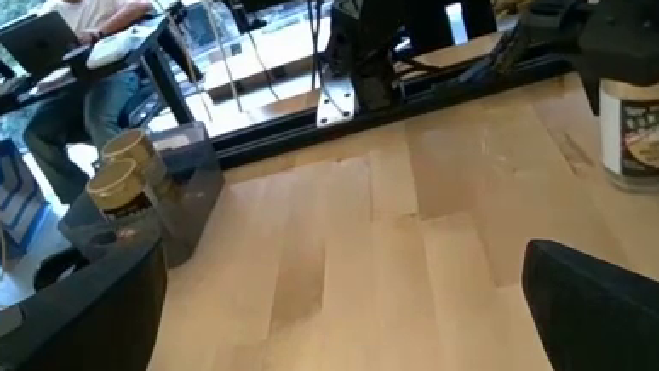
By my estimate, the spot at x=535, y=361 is 37.6 centimetres from the camera.
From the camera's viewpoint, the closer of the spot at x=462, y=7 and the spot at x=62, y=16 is the spot at x=462, y=7.
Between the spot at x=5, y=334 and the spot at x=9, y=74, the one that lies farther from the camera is the spot at x=9, y=74.
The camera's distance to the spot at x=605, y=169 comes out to 50.4 centimetres.
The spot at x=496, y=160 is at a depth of 56.6 centimetres.
